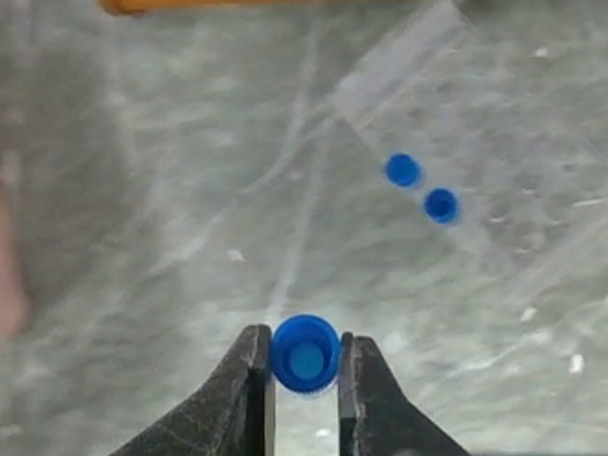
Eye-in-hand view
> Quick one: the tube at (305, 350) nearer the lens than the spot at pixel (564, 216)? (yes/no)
Yes
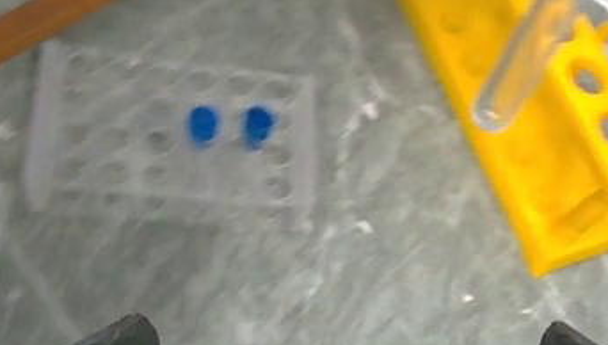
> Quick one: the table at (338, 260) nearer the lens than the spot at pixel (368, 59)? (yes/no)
Yes
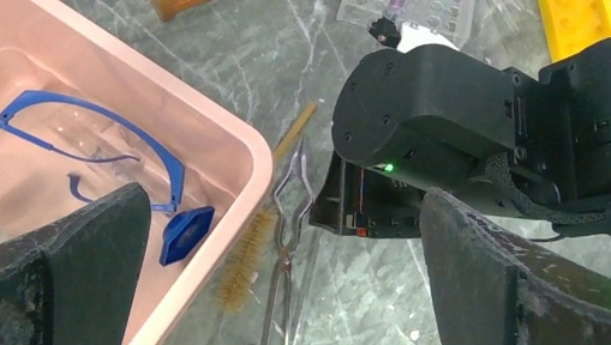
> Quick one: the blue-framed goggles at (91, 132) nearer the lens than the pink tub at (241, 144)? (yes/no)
No
